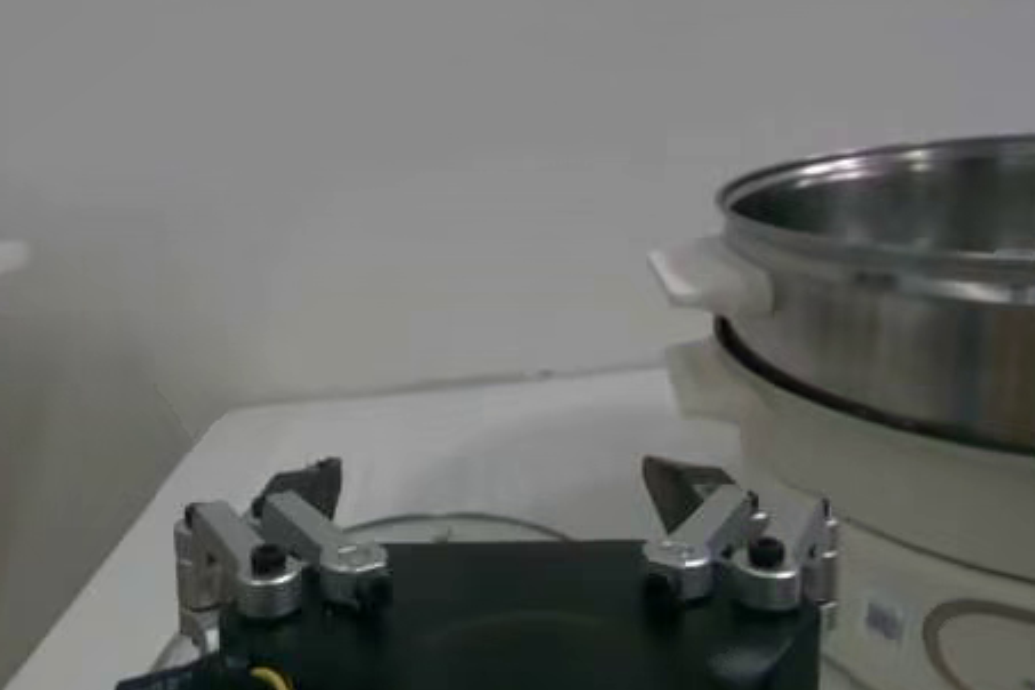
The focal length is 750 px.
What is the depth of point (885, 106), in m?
0.668
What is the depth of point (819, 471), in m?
0.320
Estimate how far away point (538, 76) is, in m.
0.674
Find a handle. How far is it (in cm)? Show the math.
Pixel: (713, 284)
Opposite edges: (656, 276), (766, 276)
Apparent size = 766 - 656 = 110 px
Actual size ~ 5.1 cm
Distance = focal length * actual size / apparent size = 750 * 5.1 / 110 = 34.8 cm
